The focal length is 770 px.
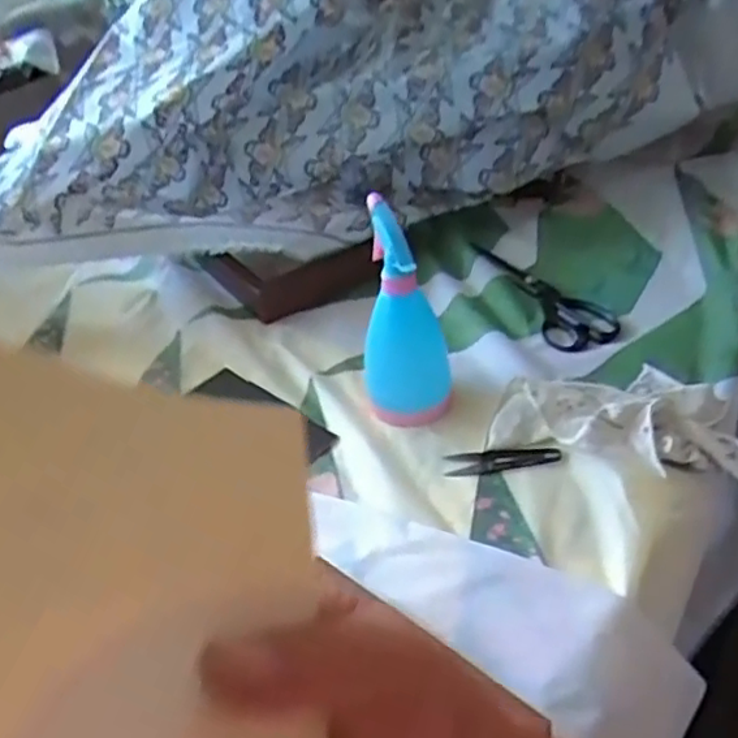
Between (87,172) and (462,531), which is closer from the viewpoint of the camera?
(462,531)

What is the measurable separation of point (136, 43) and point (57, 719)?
2.582 feet

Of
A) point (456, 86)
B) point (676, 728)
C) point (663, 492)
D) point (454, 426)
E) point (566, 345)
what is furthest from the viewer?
point (456, 86)

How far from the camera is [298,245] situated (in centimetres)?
86.0

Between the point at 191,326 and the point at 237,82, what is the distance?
304mm

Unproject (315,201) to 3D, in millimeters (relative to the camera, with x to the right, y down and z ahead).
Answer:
(-64, -202, 922)

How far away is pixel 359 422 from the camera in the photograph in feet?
2.40

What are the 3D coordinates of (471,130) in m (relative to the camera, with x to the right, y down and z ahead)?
(0.123, -0.284, 0.915)

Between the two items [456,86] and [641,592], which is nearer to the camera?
[641,592]

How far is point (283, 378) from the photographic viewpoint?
31.01 inches

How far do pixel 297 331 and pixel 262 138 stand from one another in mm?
264

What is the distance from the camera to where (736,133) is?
1.16 metres

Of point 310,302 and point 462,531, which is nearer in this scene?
point 462,531

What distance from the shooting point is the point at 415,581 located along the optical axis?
584 millimetres

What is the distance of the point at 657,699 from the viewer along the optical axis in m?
0.53

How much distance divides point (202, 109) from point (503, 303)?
42.9 cm

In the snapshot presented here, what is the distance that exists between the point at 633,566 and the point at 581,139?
61.7 cm

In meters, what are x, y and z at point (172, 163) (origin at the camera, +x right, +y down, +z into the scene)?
(-0.254, -0.266, 0.992)

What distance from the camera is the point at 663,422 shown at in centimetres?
65.4

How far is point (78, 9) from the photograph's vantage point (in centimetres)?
249.6

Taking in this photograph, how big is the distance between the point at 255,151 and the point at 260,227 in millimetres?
147

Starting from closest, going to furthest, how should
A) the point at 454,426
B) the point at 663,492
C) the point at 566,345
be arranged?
the point at 663,492
the point at 454,426
the point at 566,345

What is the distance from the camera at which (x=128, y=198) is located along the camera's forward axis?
38.14 inches
